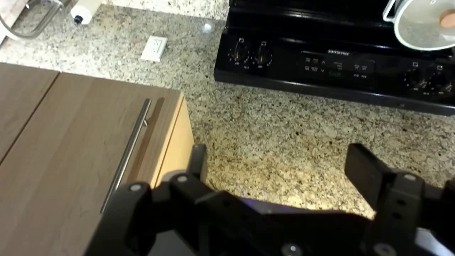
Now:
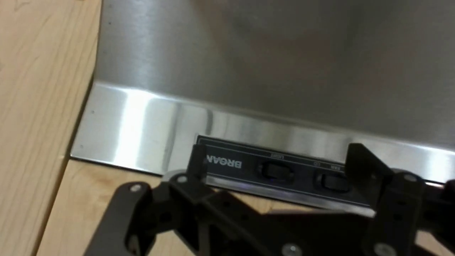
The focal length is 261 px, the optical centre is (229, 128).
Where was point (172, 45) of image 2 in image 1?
out of view
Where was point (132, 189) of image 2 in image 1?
on the gripper
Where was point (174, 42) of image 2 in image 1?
out of view
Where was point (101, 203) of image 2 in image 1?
out of view
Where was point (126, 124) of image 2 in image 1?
out of view
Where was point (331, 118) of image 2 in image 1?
out of view
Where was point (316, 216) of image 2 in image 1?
on the gripper
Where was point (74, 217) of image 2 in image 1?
out of view
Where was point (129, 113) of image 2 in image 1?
out of view
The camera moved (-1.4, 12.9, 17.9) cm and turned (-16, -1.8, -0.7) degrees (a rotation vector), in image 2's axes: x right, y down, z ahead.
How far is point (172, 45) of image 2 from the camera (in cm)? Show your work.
Match in image 1: out of view, so can't triangulate
Depth by eye ≈ 17.8 cm
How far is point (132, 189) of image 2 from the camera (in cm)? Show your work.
Match in image 1: it moves with the camera, so can't triangulate
Depth by eye ≈ 10.4 cm
